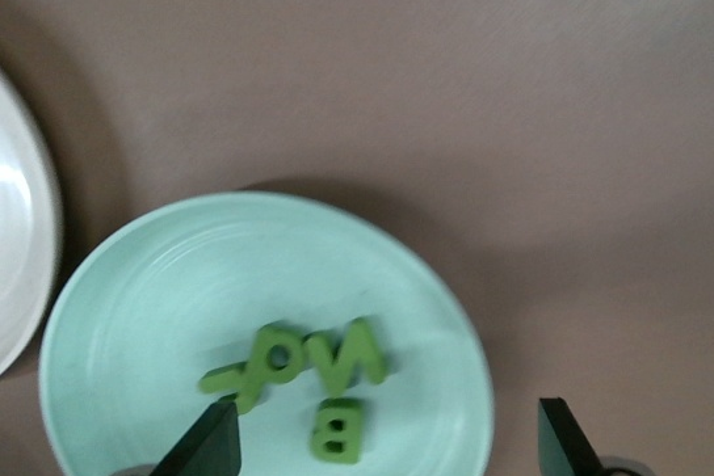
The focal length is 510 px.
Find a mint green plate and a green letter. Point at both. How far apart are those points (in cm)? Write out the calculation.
Mint green plate: at (167, 304), depth ≈ 23.2 cm
Green letter: at (336, 436), depth ≈ 23.7 cm
Offset in the image plane ≈ 9.9 cm
Depth offset = 23.7 - 23.2 = 0.5 cm
Distance = √(offset in the image plane² + depth offset²) = √(9.9² + 0.5²) = 9.9 cm
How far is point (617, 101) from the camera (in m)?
0.212
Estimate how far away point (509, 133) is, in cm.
21.7
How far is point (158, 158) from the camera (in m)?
0.225
